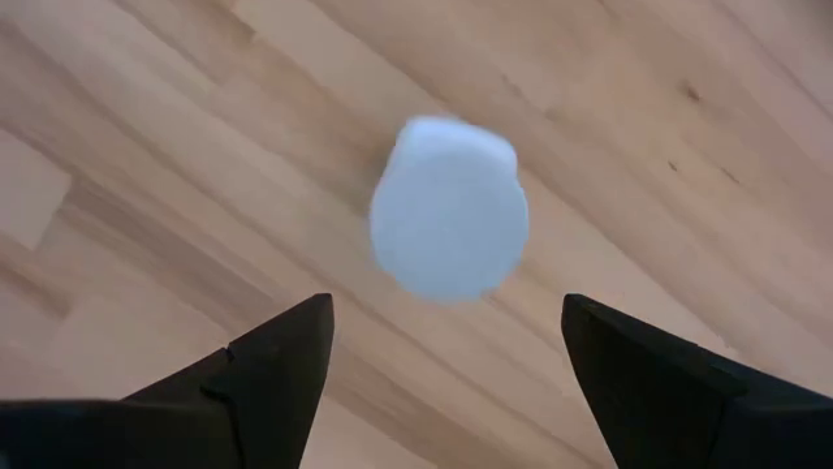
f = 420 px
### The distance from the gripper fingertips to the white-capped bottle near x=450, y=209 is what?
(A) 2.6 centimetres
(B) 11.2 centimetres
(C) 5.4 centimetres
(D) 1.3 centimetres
A

